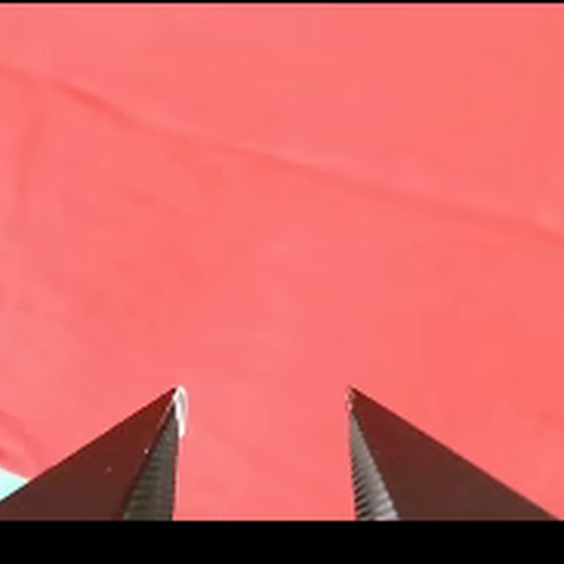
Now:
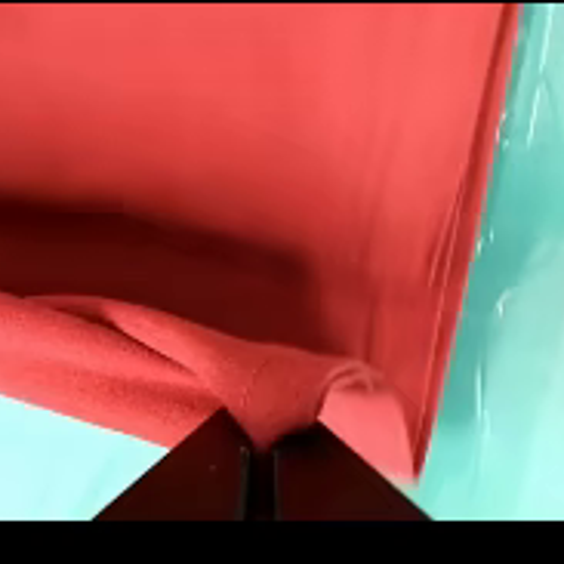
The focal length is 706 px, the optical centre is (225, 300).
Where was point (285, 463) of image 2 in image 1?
on the gripper
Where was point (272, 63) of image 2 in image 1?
out of view
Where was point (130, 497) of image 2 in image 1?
on the gripper
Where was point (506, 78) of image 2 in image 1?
out of view
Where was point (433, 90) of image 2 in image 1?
out of view
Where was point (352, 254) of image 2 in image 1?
out of view
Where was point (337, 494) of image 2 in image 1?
on the gripper
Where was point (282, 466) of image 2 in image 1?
on the gripper
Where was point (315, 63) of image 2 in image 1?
out of view
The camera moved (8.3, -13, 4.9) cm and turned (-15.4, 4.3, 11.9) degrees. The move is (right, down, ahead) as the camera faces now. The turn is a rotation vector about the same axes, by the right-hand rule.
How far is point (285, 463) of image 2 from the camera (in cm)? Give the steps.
In image 1: it moves with the camera, so can't triangulate
Depth by eye ~ 12.6 cm
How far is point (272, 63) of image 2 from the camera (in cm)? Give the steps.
In image 1: out of view, so can't triangulate
Depth by eye ~ 22.0 cm
